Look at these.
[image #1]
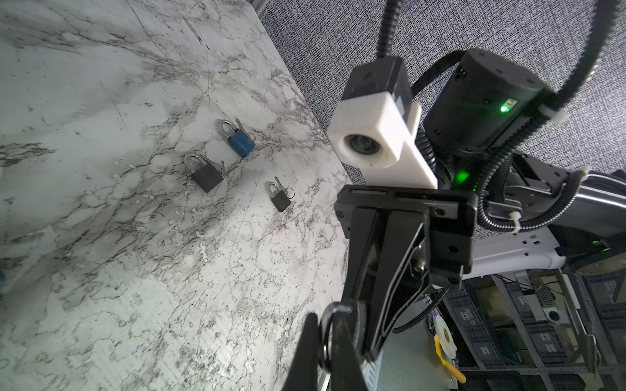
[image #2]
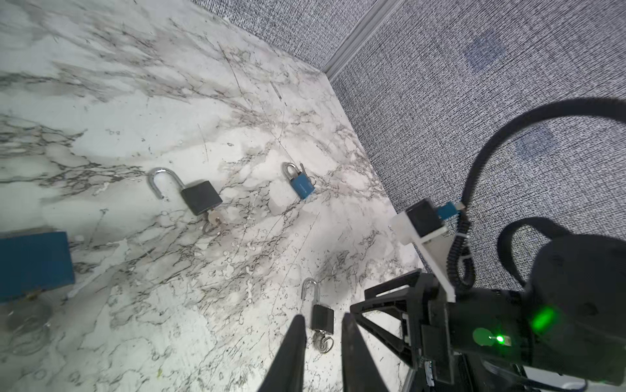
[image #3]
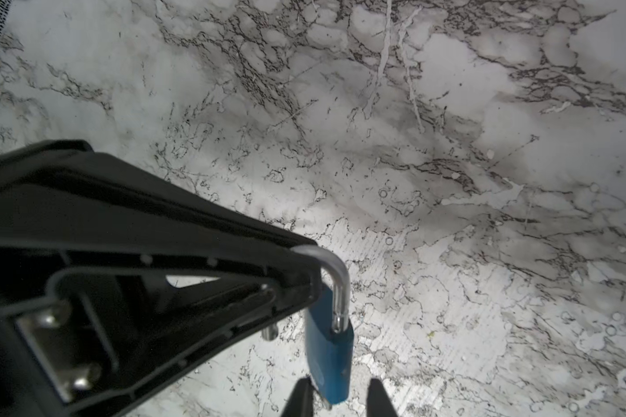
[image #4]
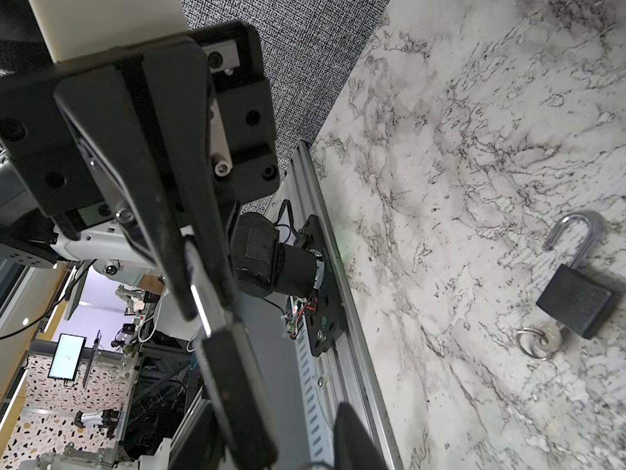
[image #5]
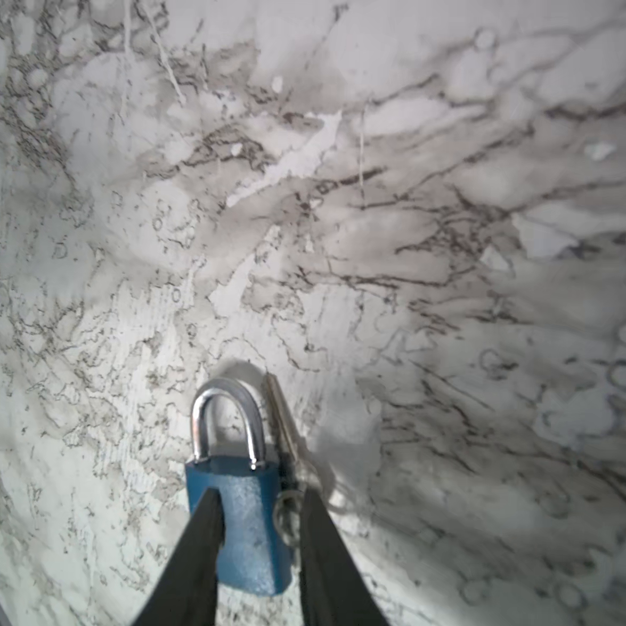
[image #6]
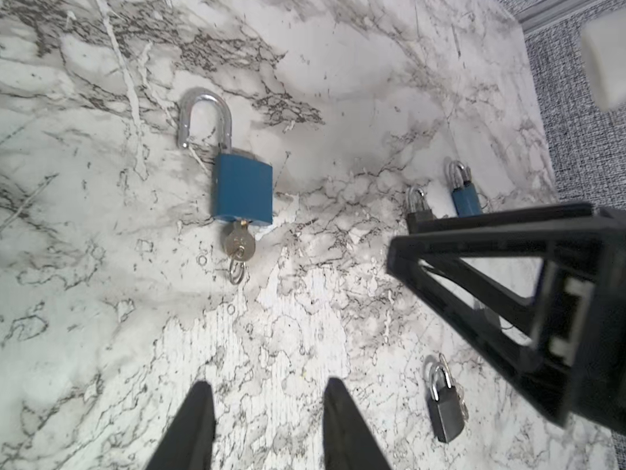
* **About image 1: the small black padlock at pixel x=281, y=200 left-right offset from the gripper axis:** left: 0.068 metres
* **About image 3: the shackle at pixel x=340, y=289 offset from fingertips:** right: 0.000 metres, up: 0.026 metres, forward: 0.018 metres
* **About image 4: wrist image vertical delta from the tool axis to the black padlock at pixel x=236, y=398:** up: 0.024 metres
